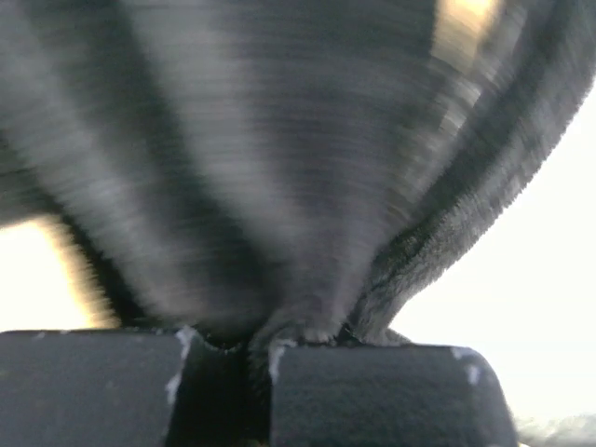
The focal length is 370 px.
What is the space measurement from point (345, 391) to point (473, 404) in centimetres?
1.1

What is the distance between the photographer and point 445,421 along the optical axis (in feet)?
0.096

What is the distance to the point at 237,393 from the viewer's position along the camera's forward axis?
0.054 metres

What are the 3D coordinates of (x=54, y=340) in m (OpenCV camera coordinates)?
(-0.023, 0.011, 0.034)

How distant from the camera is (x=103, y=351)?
0.033 m

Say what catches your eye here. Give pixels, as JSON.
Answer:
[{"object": "dark pillowcase", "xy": [279, 168]}, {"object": "white pillow", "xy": [559, 279]}]

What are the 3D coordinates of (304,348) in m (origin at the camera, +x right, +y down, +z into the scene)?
(0.001, 0.011, 0.033)

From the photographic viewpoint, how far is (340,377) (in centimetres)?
3.1

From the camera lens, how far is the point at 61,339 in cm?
3.4

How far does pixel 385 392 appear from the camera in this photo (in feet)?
0.100

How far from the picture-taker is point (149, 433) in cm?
2.9

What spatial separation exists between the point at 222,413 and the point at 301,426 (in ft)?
0.092

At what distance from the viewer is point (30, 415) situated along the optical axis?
0.030 meters

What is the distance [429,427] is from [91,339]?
31 mm
